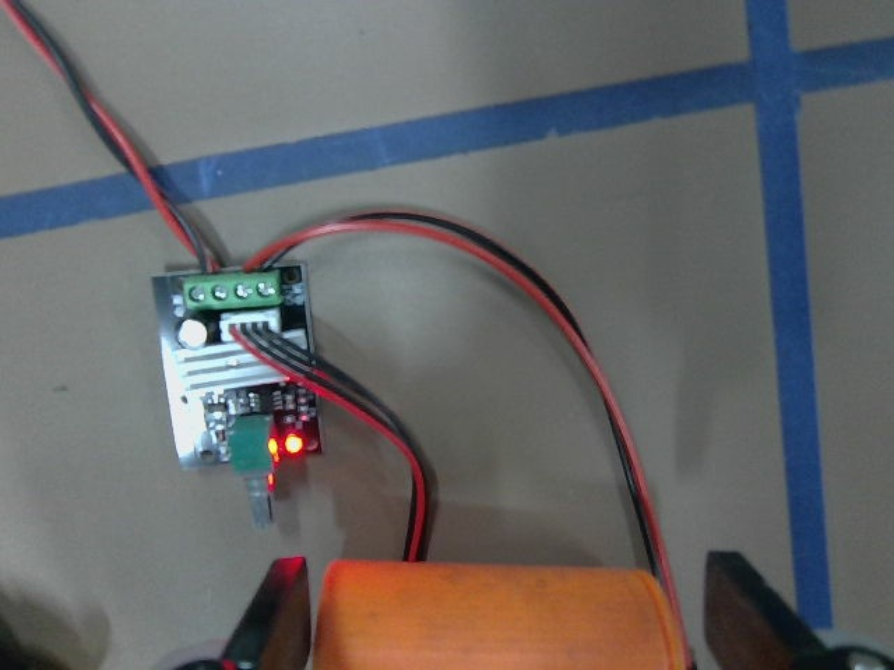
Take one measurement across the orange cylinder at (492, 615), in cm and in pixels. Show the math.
True size: about 7.9 cm
Endpoints: (319, 615), (671, 615)
Size in the image = 671 - 319 = 352 px
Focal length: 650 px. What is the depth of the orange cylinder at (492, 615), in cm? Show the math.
Distance from the camera = focal length * true size / size in the image = 650 * 7.9 / 352 = 14.6 cm
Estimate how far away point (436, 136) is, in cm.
15.9
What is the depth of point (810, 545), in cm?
18.0
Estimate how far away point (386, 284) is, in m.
0.165
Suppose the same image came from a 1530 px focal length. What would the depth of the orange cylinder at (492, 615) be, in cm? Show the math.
Distance from the camera = focal length * true size / size in the image = 1530 * 7.9 / 352 = 34.3 cm
